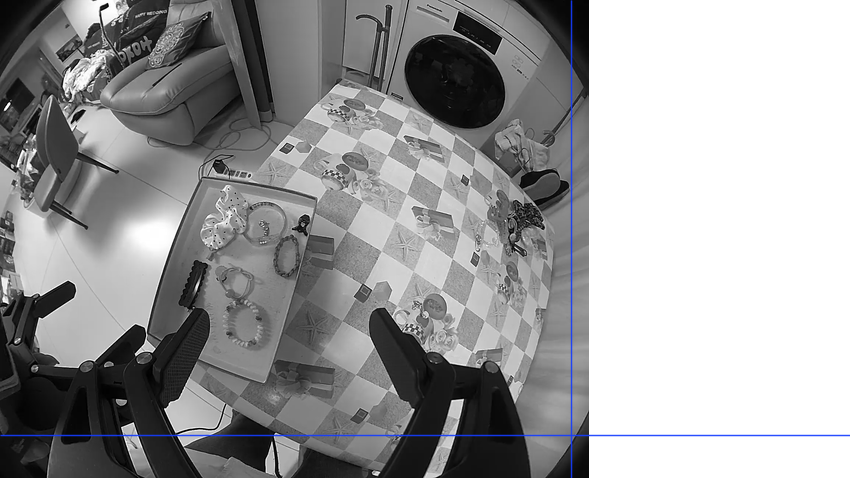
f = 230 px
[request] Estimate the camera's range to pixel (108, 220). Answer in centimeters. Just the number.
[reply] 108.2
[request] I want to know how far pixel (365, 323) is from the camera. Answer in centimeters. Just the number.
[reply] 32.1
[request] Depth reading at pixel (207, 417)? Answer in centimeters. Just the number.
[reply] 77.3
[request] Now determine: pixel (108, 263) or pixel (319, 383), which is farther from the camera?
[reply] pixel (108, 263)
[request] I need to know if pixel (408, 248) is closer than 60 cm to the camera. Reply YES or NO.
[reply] YES.
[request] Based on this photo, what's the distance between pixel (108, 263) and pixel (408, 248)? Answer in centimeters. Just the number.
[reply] 141.0
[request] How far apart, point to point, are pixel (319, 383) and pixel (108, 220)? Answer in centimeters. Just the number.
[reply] 147.1
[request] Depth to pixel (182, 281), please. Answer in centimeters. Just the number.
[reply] 35.4
